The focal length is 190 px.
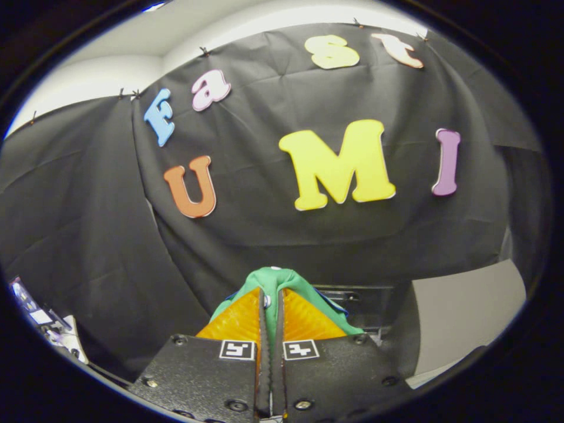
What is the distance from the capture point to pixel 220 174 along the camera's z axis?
74.8 cm

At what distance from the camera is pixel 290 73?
50.6 centimetres

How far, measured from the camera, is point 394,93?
0.434 meters

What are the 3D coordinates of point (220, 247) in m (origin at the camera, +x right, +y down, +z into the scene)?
(-0.310, 0.208, 0.900)

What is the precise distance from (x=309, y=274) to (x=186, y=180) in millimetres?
761

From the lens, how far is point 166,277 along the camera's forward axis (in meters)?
0.848

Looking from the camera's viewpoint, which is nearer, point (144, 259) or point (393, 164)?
point (393, 164)

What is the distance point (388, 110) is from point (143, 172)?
1182 mm

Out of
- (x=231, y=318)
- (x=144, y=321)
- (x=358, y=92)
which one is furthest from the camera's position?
(x=144, y=321)

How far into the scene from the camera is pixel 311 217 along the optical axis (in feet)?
2.325

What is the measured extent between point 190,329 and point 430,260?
4.680 feet

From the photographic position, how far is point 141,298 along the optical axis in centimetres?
69.2

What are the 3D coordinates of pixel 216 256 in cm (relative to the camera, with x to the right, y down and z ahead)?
(-34.3, 27.1, 92.8)

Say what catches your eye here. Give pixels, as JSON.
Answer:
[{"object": "green garment", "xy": [277, 279]}, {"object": "grey panel", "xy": [459, 317]}]

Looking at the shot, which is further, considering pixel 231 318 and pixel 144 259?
pixel 144 259

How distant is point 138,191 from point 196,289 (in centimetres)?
76.2

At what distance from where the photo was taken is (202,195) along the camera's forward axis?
806 millimetres

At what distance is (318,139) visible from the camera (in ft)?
1.937
